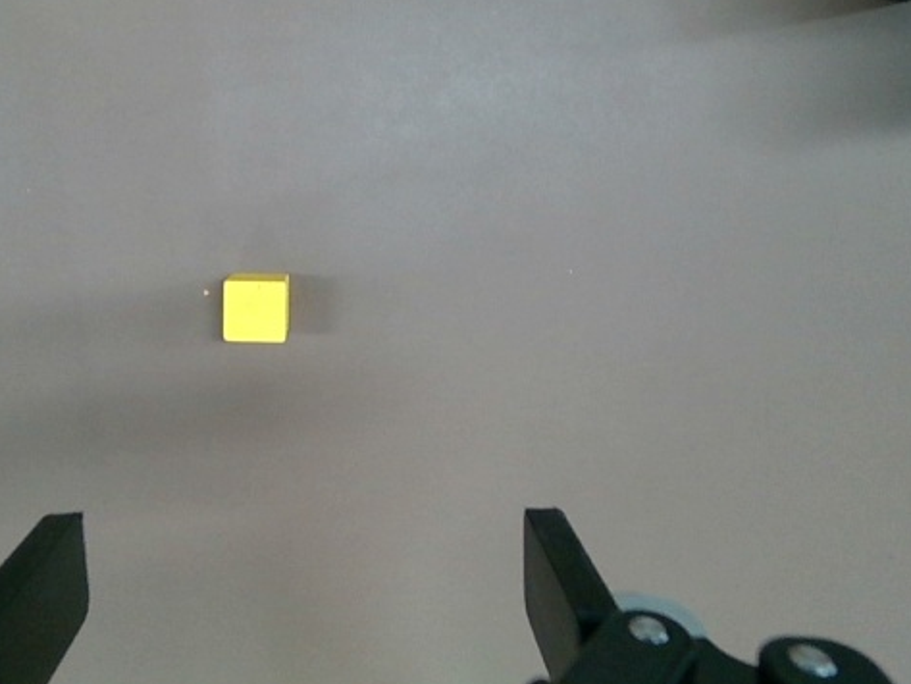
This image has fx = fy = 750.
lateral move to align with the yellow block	2.5 inches left
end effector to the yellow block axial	16.8 inches
